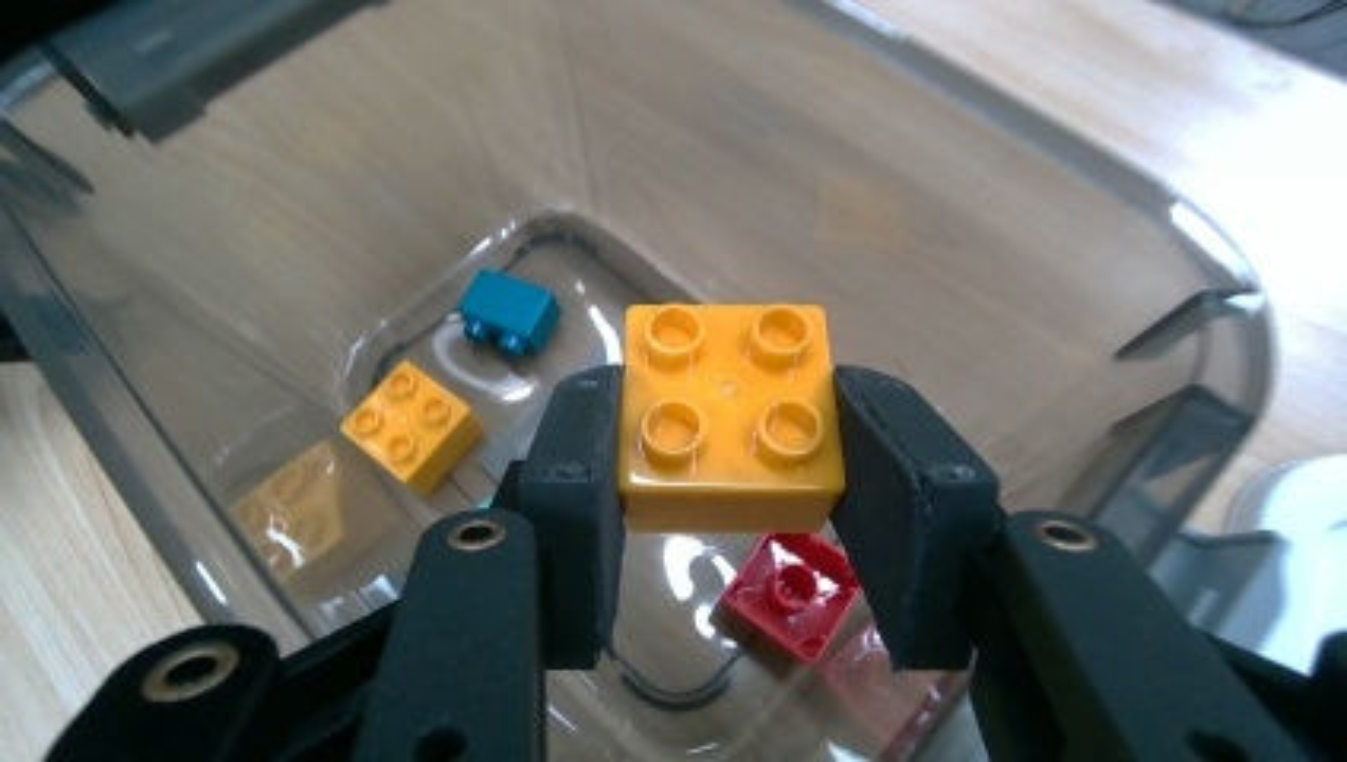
### How wide does the yellow brick at pixel x=414, y=427 measure? No need to be exact.
4 centimeters.

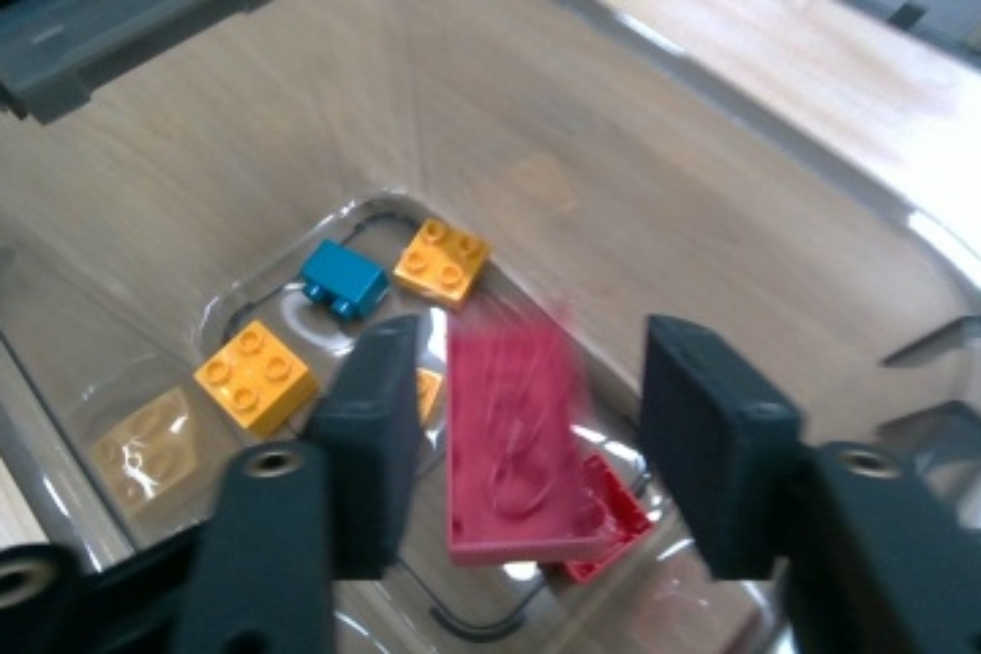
### How wide does the blue brick at pixel x=347, y=282 measure?
Options: 1 centimeter | 2 centimeters
2 centimeters

